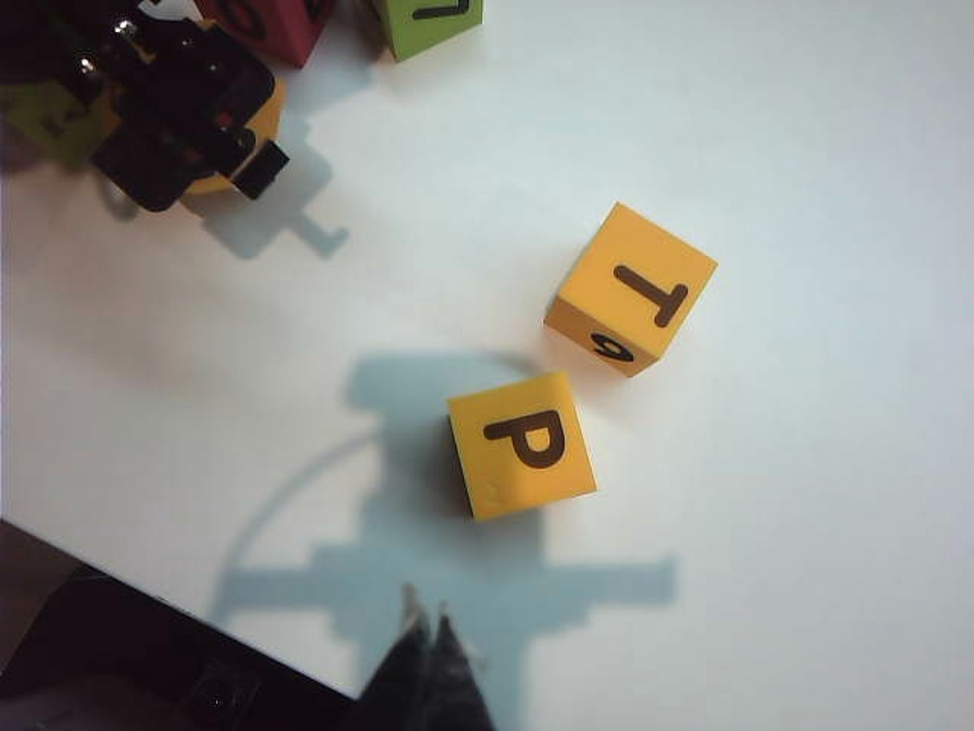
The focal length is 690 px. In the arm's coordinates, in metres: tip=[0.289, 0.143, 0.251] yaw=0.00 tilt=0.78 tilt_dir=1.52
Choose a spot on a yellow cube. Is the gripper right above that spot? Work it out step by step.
Yellow cube: pixel (522, 450)
Spot straight below the gripper: (455, 558)
Offset right in the image ≈ 0.026 m
Offset up in the image ≈ 0.044 m
Image right, in the arm's axes = (cos(yaw), sin(yaw)) = (cos(0.00), sin(0.00)) = (1.000, 0.000)
Image up, in the arm's axes = (-sin(yaw), cos(yaw)) = (0.000, 1.000)
Move = offset right × image right + offset up × image up = 0.026 × (1.000, 0.000) + 0.044 × (0.000, 1.000) = (0.026, 0.044) m
Goal = tip + move = (0.289, 0.143) + (0.026, 0.044) = (0.315, 0.187) m
Distance to move = √(0.026² + 0.044²) = 0.051 m
Lined up (within 0.02 m)? 0.051 ≥ 0.02, so no
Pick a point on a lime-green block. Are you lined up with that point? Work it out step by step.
Lime-green block: pixel (66, 128)
Spot straight below the gripper: (455, 558)
Offset right in the image ≈ -0.185 m
Offset up in the image ≈ 0.189 m
Image right, in the arm's axes = (cos(yaw), sin(yaw)) = (cos(0.00), sin(0.00)) = (1.000, 0.000)
Image up, in the arm's axes = (-sin(yaw), cos(yaw)) = (0.000, 1.000)
Move = offset right × image right + offset up × image up = -0.185 × (1.000, 0.000) + 0.189 × (0.000, 1.000) = (-0.185, 0.189) m
Goal = tip + move = (0.289, 0.143) + (-0.185, 0.189) = (0.104, 0.332) m
Distance to move = √((-0.185)² + 0.189²) = 0.264 m
Lined up (within 0.02 m)? 0.264 ≥ 0.02, so no
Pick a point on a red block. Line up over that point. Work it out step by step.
Red block: pixel (282, 29)
Spot straight below the gripper: (455, 558)
Offset right in the image ≈ -0.088 m
Offset up in the image ≈ 0.238 m
Image right, in the arm's axes = (cos(yaw), sin(yaw)) = (cos(0.00), sin(0.00)) = (1.000, 0.000)
Image up, in the arm's axes = (-sin(yaw), cos(yaw)) = (0.000, 1.000)
Move = offset right × image right + offset up × image up = -0.088 × (1.000, 0.000) + 0.238 × (0.000, 1.000) = (-0.088, 0.238) m
Goal = tip + move = (0.289, 0.143) + (-0.088, 0.238) = (0.201, 0.381) m
Distance to move = √((-0.088)² + 0.238²) = 0.254 m
Lined up before moving (within 0.02 m)? 0.254 ≥ 0.02, so no
